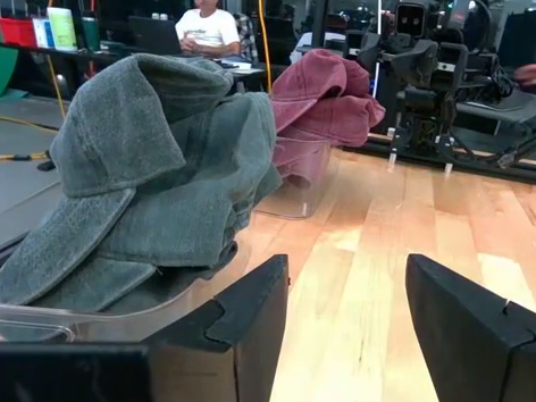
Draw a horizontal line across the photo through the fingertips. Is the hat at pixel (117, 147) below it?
No.
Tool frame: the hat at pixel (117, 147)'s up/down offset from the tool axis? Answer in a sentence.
That's 2.1cm up, gripper frame.
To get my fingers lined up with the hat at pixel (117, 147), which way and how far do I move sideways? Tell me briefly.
11.1cm left to line up with the hat at pixel (117, 147).
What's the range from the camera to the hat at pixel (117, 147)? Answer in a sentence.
The camera is 18.5cm from the hat at pixel (117, 147).
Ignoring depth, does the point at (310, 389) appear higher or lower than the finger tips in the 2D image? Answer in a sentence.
In the 2D image, the point at (310, 389) appears lower than the finger tips.
